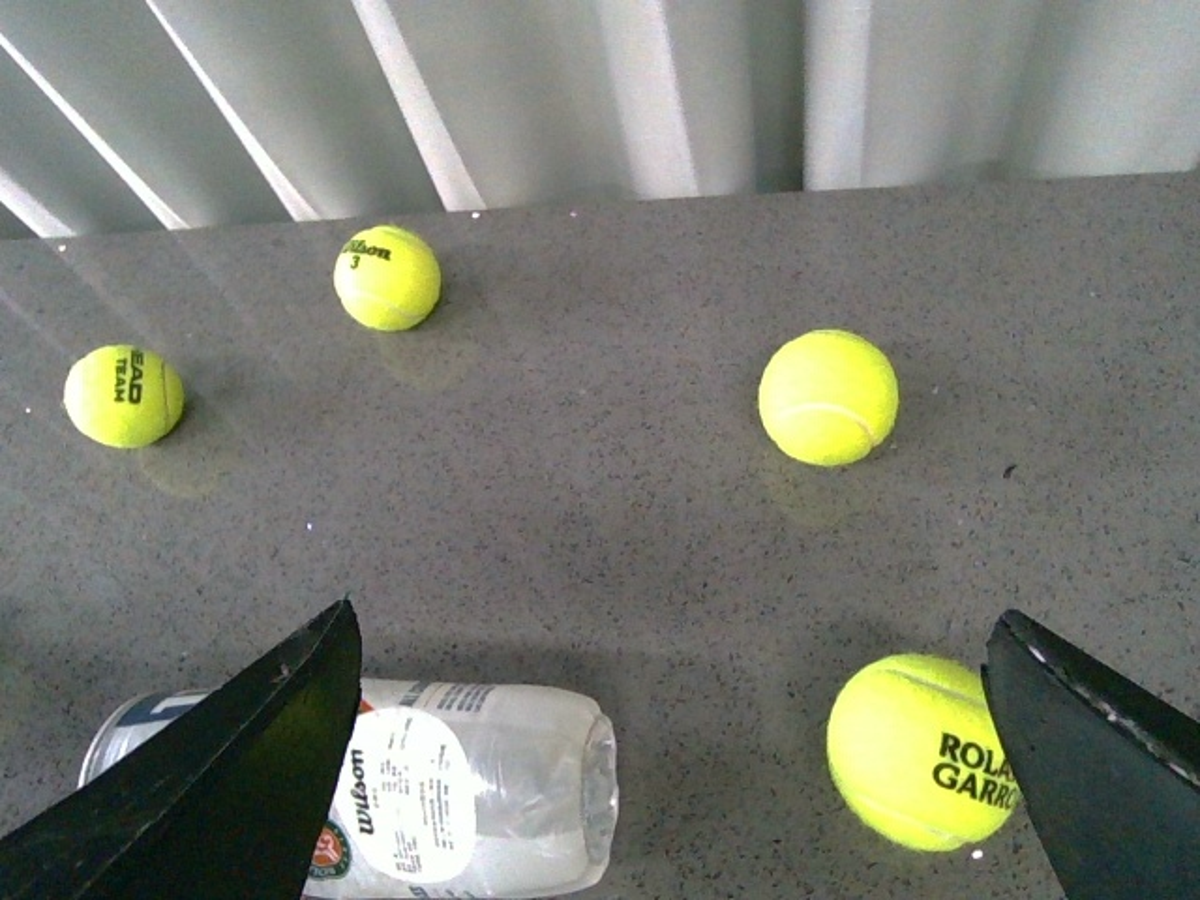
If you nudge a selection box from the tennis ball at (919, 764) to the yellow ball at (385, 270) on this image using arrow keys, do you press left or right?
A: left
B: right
A

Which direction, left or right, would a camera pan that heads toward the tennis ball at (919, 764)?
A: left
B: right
B

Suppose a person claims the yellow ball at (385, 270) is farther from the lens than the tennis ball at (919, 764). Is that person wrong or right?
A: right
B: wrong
A

